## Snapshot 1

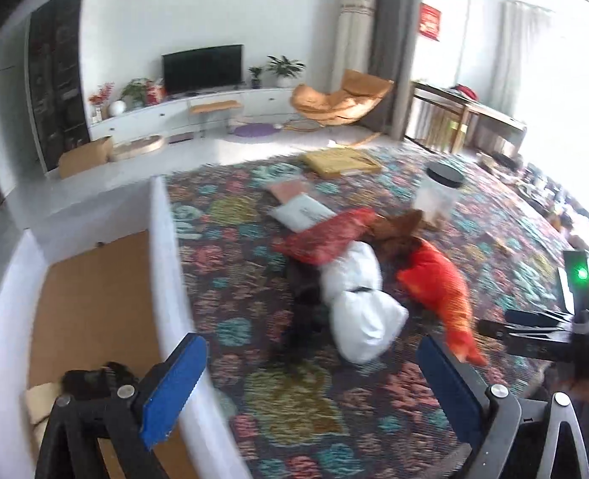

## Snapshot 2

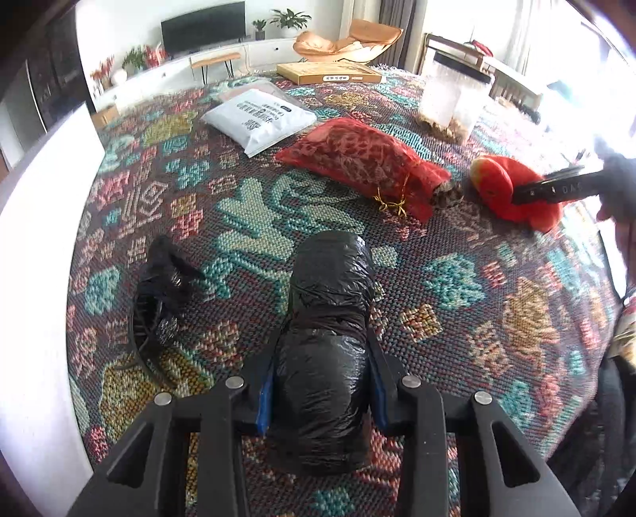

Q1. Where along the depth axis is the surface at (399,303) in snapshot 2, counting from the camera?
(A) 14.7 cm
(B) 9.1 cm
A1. A

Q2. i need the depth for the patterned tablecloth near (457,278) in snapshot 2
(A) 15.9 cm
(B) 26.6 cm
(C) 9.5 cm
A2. A

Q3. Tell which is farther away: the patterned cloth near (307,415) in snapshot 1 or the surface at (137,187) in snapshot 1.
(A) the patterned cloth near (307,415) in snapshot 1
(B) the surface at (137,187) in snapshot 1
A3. B

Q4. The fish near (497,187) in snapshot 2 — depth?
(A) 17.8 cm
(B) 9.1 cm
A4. A

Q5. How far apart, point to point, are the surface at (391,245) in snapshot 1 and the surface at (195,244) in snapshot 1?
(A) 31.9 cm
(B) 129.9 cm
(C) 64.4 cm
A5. A

